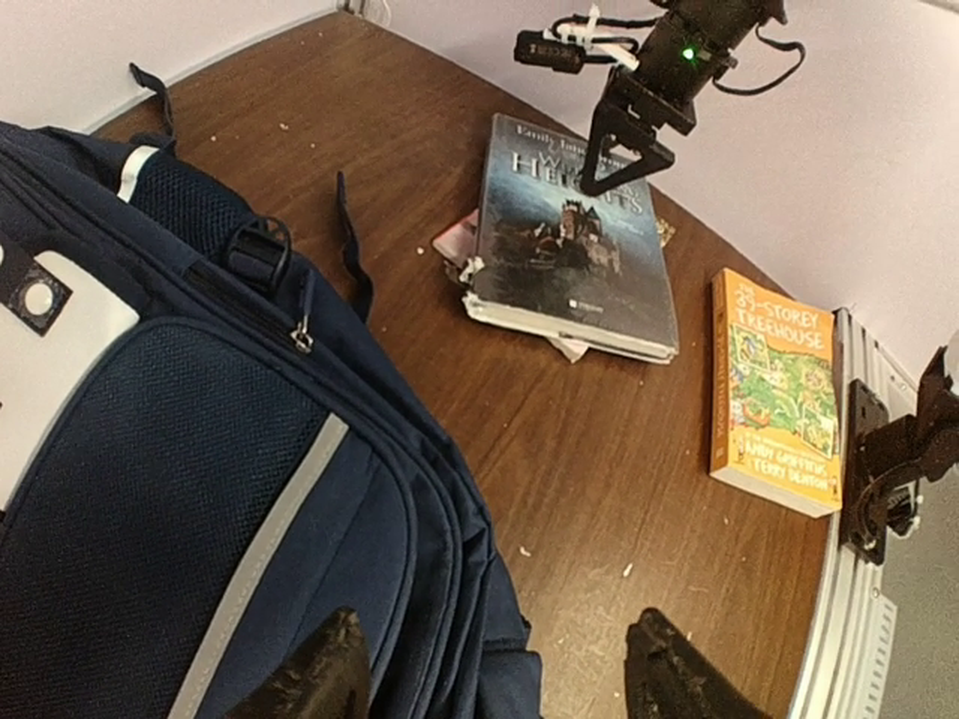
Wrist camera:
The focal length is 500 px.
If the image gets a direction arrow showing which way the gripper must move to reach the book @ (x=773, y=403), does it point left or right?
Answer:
right
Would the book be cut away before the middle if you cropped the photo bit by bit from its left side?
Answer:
no
